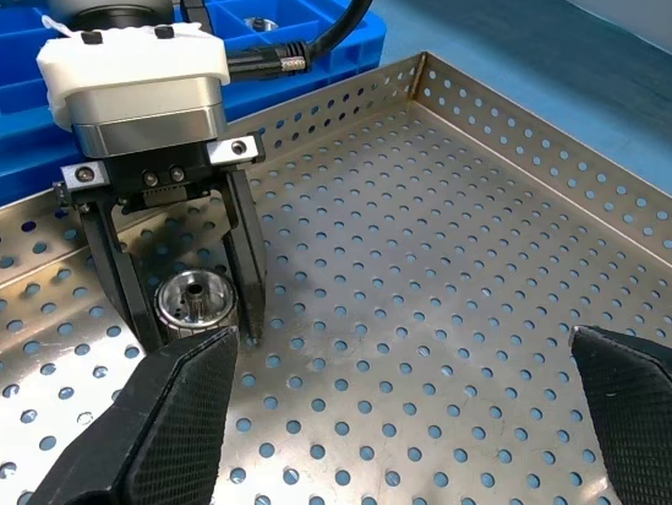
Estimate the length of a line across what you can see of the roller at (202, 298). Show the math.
Physical size ≈ 3.5 cm
Opposite edges: (156, 310), (236, 291)
Size in the image = sqrt((236 - 156)^2 + (310 - 291)^2) = 82 px
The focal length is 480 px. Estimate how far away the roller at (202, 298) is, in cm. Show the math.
Depth = focal length * physical size / size in the image = 480 * 3.5 / 82 = 20.5 cm
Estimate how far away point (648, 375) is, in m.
0.08
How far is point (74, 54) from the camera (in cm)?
13.9
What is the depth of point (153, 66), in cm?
14.8
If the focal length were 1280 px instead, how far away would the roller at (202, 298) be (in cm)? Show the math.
Depth = focal length * physical size / size in the image = 1280 * 3.5 / 82 = 54.6 cm
